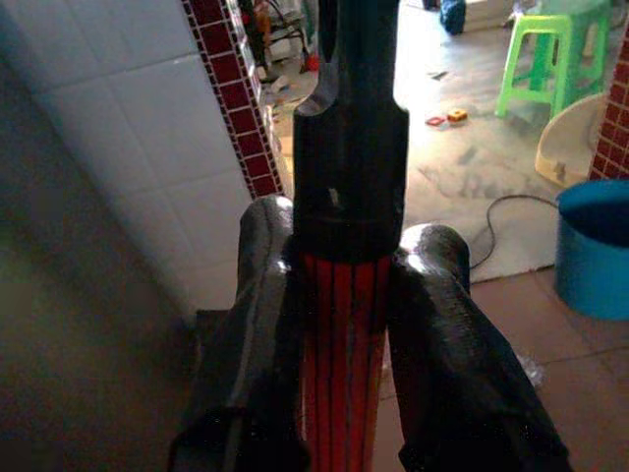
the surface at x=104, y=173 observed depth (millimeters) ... 804
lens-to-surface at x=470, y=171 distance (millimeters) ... 1469
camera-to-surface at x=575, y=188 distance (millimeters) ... 913
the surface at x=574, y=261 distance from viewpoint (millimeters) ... 866
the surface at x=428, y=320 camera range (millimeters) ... 66
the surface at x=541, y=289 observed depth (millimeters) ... 999
